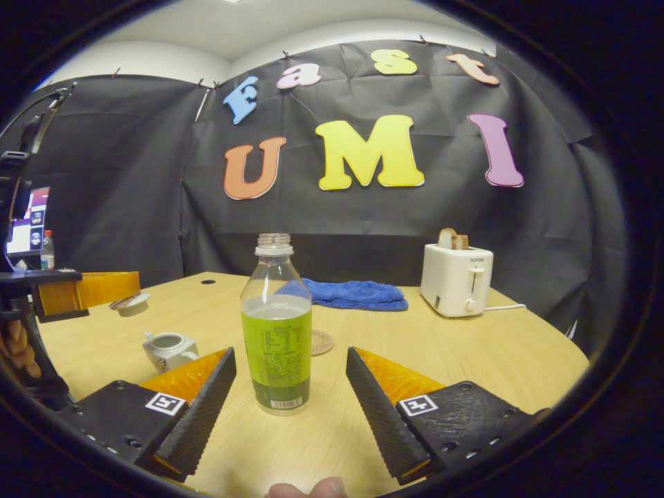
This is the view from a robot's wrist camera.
3D dist the surface at (x=189, y=161) to the open teapot @ (x=169, y=348) ... 131.6 cm
3D dist the surface at (x=200, y=365) to the surface at (x=216, y=132) ... 138.3 cm
3D dist the surface at (x=472, y=289) to the surface at (x=362, y=382) ... 42.2 cm
3D dist the surface at (x=174, y=261) to the surface at (x=268, y=94) ... 118.5 cm
the open teapot @ (x=169, y=348) distance from lens ... 18.4 cm
far object the surface at (x=362, y=382) vs the surface at (x=216, y=132) ... The surface at (x=216, y=132)
